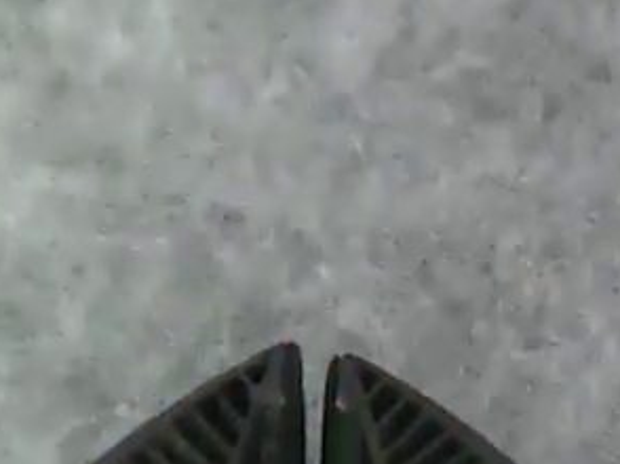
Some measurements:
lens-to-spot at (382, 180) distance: 13.7 centimeters
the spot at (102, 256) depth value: 13.2 centimeters
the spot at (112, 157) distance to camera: 13.2 centimeters
